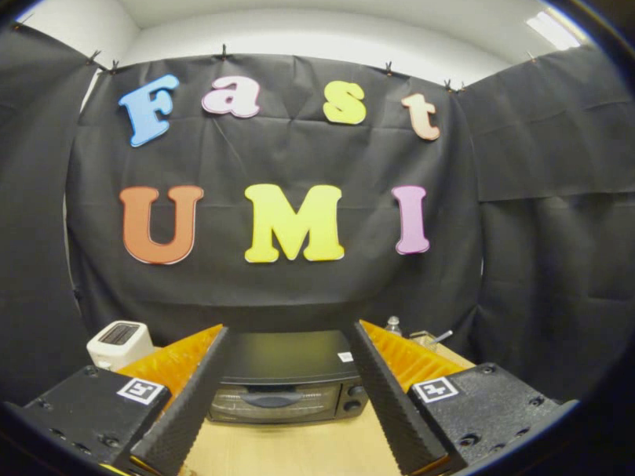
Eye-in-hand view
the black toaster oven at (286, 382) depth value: 0.39 meters
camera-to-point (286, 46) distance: 0.96 meters
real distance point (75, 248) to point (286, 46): 1.45 meters
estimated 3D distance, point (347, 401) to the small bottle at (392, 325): 0.30 meters
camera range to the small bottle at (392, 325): 0.65 meters
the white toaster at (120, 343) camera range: 0.45 meters
